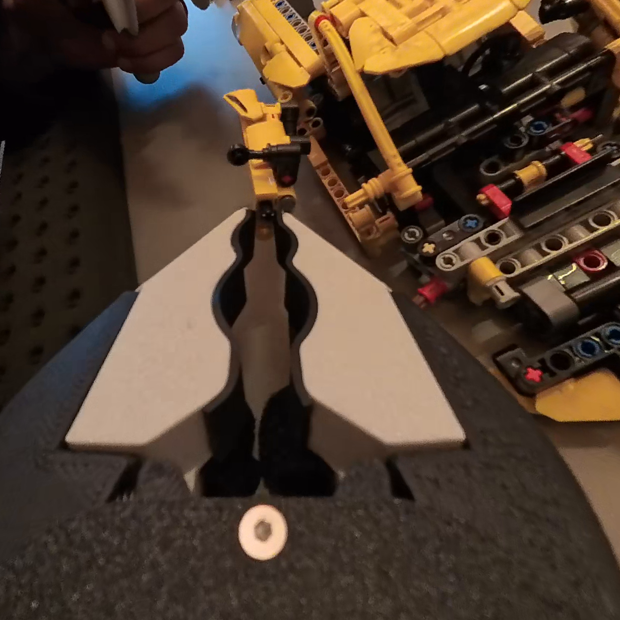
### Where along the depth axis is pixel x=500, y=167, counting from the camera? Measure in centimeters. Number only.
14

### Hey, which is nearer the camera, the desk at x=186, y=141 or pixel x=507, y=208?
pixel x=507, y=208

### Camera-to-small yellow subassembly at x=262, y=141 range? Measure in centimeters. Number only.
14

